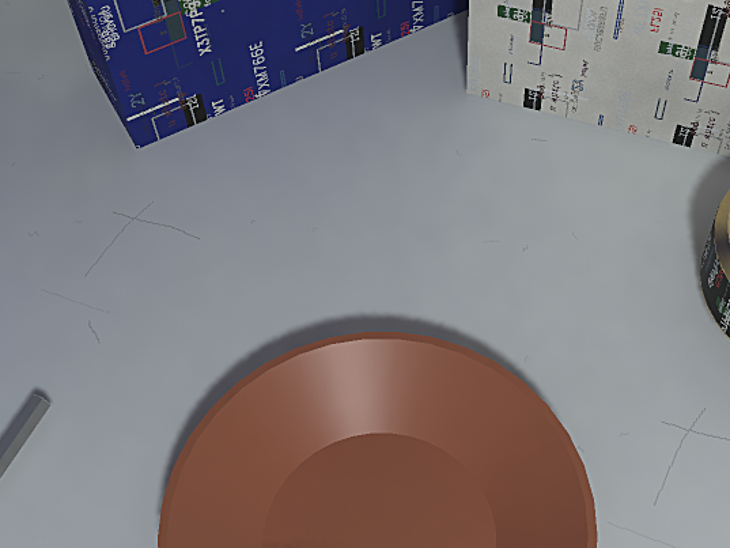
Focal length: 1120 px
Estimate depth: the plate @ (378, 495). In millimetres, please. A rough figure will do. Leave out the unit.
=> 387
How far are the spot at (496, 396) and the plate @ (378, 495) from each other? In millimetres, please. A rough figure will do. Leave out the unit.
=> 54
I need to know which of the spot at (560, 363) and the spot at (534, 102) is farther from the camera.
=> spot at (534, 102)
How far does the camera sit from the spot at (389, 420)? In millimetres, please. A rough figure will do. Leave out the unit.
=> 400
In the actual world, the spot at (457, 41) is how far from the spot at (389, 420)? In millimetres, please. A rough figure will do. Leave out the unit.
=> 198
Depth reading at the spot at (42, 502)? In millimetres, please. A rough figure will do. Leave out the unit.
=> 397
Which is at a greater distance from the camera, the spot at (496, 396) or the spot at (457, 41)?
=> spot at (457, 41)
